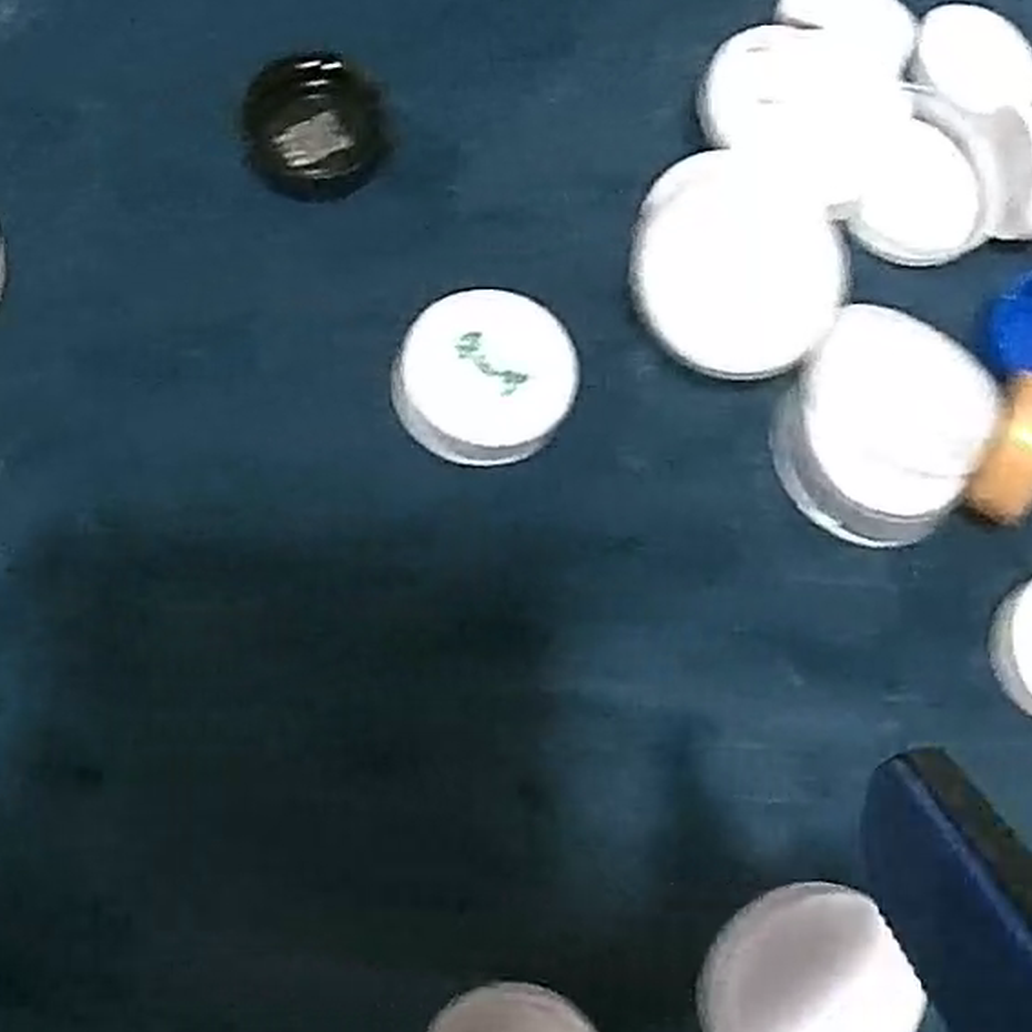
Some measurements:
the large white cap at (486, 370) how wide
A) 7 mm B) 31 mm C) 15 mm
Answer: B)
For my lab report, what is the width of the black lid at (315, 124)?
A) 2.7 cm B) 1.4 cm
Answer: A)
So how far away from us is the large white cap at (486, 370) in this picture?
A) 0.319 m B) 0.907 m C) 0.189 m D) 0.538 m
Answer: C)
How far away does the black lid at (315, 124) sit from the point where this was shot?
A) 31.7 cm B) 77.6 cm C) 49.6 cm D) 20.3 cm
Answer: D)
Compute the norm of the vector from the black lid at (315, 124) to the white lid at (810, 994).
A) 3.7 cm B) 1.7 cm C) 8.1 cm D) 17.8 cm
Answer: D)
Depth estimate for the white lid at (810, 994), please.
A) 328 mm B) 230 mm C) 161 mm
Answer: C)
